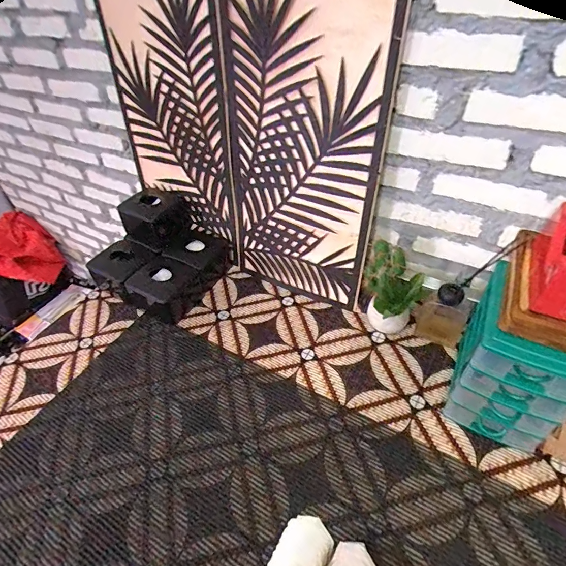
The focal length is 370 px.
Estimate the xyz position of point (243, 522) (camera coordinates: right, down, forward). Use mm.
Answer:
(-58, 348, 542)

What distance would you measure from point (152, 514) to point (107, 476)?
0.101 metres

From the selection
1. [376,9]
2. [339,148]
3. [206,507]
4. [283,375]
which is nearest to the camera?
[376,9]

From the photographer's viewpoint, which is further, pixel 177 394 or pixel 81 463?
pixel 177 394

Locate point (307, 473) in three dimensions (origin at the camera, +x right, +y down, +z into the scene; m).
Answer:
(0.037, 0.300, 0.591)

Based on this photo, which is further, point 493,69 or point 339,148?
point 339,148

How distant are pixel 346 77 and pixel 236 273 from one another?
522mm

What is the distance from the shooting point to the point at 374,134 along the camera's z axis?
0.597 metres

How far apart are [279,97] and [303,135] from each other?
0.254 ft

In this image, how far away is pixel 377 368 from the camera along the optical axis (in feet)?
2.369

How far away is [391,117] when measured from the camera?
58.2cm

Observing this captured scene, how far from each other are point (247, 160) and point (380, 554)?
69.1cm

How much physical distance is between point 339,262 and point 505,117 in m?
0.371

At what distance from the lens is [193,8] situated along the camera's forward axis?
0.616 metres

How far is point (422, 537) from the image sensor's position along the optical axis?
0.523 meters

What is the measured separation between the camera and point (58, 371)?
74.1 centimetres

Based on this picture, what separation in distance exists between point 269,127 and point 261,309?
0.390 meters

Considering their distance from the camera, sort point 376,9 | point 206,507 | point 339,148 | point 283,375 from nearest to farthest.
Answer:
1. point 376,9
2. point 206,507
3. point 339,148
4. point 283,375

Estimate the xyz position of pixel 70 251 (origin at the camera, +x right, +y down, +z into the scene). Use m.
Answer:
(-0.908, -0.134, 1.529)

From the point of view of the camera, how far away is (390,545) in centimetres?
51.8

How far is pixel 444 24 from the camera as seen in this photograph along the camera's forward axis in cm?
49.2

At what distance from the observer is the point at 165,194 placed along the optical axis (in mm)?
914

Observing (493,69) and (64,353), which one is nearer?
(493,69)
